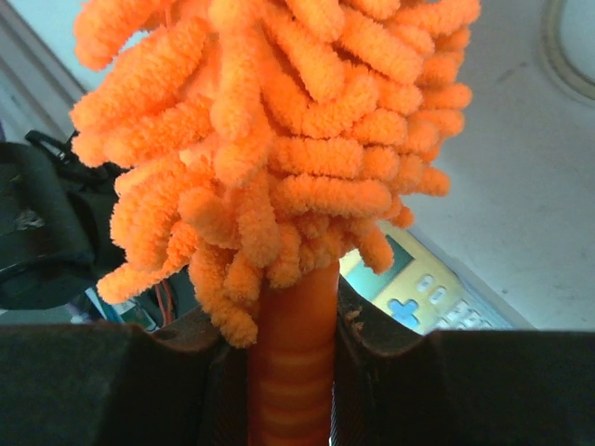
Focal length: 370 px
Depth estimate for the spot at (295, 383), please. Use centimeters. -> roughly 8.9 centimeters
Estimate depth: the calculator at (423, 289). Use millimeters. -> roughly 225 millimeters
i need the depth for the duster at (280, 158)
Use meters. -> roughly 0.071 meters
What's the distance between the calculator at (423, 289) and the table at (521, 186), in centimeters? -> roughly 8.5 centimeters
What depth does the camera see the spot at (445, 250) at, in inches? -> roughly 9.2 inches
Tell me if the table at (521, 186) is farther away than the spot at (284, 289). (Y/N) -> Y
